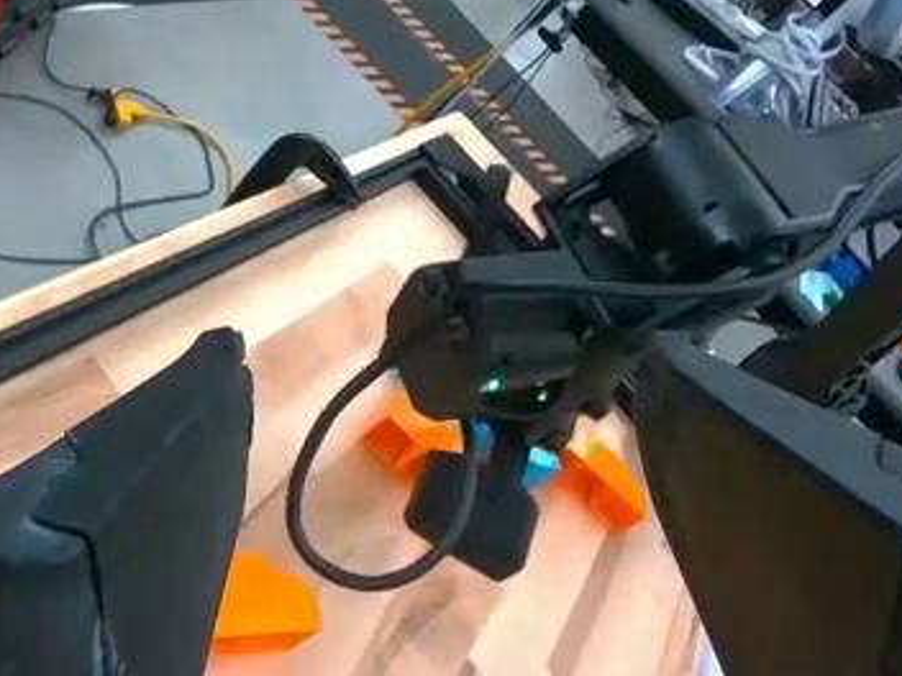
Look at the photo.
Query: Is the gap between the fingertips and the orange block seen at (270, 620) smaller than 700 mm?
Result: yes
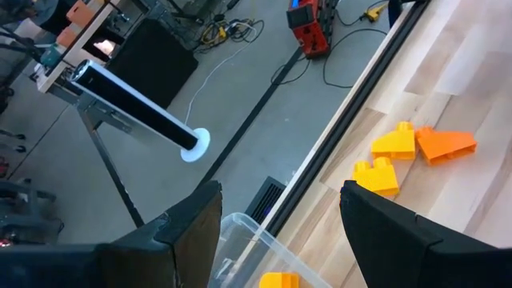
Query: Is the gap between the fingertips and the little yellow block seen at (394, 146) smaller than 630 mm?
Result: yes
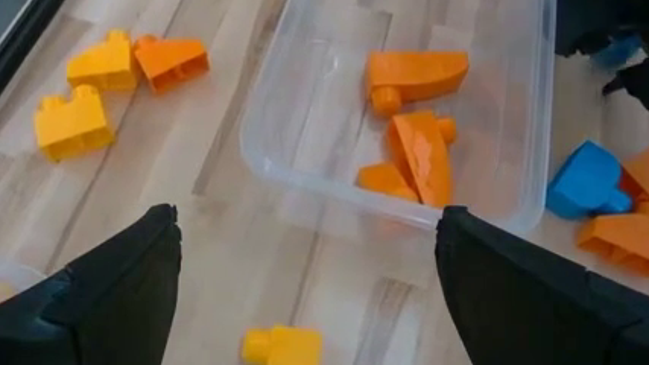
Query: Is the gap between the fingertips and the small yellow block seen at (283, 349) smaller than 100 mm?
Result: no
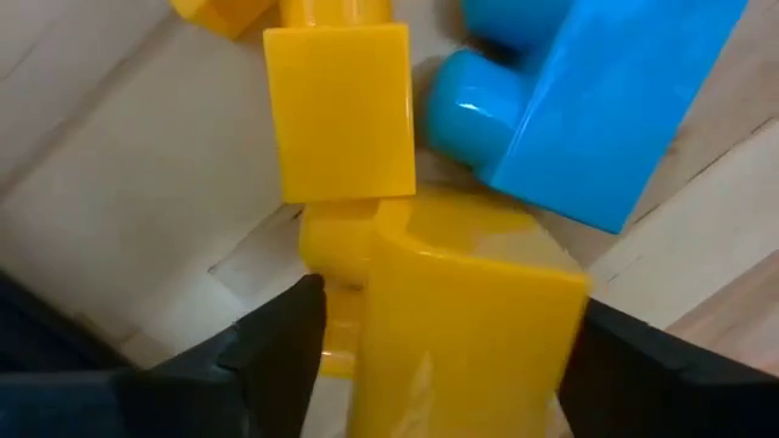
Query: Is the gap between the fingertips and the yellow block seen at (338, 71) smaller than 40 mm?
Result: no
